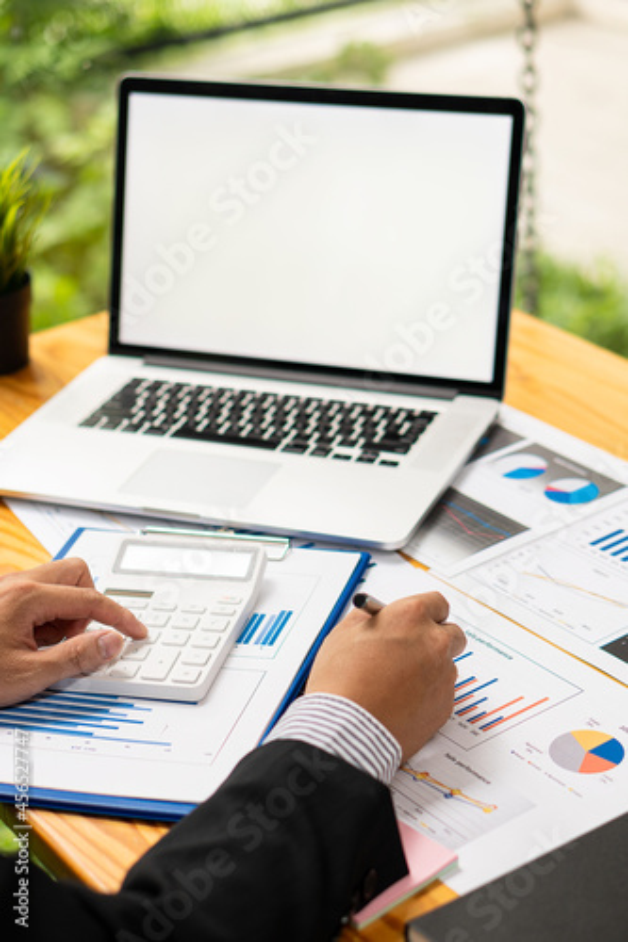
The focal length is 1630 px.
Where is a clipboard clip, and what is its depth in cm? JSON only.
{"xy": [264, 541], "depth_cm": 122.0}
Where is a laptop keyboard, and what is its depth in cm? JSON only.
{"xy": [263, 421], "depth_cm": 137.2}
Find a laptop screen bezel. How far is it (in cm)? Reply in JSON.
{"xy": [321, 98], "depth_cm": 141.1}
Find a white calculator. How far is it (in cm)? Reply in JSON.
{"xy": [174, 611], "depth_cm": 112.5}
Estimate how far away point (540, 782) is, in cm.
101.3
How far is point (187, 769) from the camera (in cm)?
101.8
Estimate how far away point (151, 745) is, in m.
1.03
